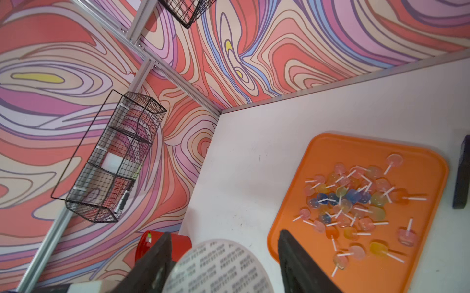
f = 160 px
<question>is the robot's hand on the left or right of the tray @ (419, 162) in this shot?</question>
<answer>left</answer>
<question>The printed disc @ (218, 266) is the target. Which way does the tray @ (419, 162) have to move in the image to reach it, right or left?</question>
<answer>left</answer>
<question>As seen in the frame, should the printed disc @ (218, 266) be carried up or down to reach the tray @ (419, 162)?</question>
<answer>up</answer>
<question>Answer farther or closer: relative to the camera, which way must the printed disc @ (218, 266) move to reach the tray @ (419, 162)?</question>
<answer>farther</answer>
